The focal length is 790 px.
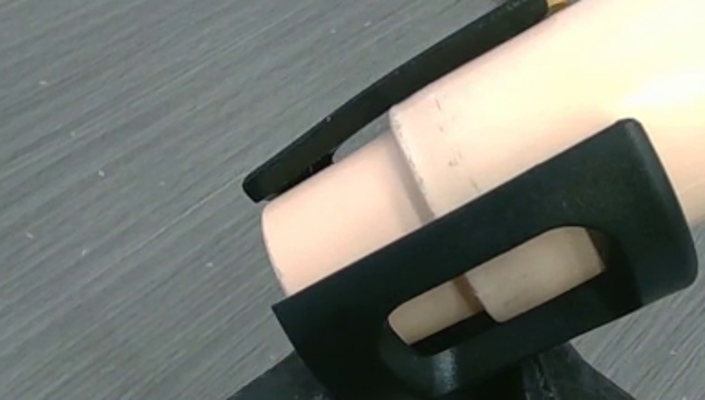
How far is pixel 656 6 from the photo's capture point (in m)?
0.083

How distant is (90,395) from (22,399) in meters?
0.025

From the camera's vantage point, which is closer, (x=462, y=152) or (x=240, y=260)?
(x=462, y=152)

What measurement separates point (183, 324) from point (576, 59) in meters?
0.288

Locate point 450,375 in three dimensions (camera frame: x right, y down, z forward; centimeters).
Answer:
(1.2, 2.1, 9.1)

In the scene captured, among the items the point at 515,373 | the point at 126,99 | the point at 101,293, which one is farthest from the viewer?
the point at 126,99

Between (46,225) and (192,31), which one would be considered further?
(192,31)

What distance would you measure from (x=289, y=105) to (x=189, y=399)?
163 millimetres

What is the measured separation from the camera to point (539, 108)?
83mm

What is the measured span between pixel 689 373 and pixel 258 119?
248 millimetres

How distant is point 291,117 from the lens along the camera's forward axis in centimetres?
41.7

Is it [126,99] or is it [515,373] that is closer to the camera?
[515,373]

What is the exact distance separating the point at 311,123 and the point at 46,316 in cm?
15.6

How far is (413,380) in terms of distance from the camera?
9.1 cm

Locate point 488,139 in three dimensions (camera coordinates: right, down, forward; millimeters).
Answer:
(15, -6, 84)

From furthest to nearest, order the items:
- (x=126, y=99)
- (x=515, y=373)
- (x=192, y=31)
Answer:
(x=192, y=31) → (x=126, y=99) → (x=515, y=373)

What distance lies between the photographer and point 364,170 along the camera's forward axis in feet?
0.297

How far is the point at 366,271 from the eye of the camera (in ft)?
0.283

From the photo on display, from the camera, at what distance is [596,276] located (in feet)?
0.277

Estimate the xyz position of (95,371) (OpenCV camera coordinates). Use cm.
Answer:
(-10.2, 7.0, 33.1)

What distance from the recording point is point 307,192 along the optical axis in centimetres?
9.4

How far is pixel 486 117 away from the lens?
0.278 feet
